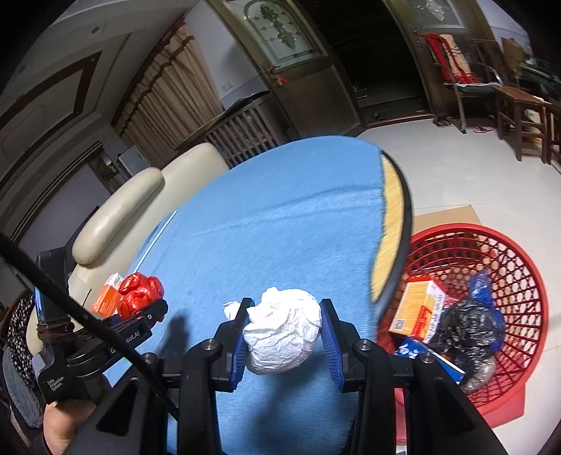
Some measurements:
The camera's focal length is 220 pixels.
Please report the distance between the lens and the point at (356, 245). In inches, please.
9.1
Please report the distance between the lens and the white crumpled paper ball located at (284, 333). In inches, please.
3.6
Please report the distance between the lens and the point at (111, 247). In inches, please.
24.6
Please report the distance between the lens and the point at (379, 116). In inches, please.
87.7
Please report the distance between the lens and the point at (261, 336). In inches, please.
3.5
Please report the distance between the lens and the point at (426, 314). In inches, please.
8.4
